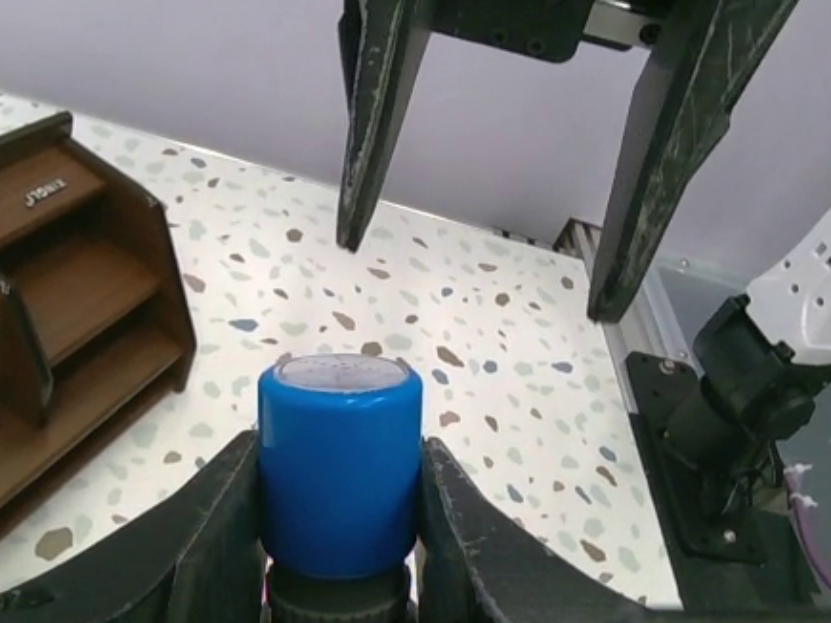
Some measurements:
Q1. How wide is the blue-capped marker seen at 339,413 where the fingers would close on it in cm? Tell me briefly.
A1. The span of the blue-capped marker seen at 339,413 from edge to edge is 2.6 cm.

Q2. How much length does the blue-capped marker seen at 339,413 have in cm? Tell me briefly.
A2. The span of the blue-capped marker seen at 339,413 along its longest direction is 3.7 cm.

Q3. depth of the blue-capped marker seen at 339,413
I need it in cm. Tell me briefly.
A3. In camera coordinates, the blue-capped marker seen at 339,413 has a depth of 11.3 cm.

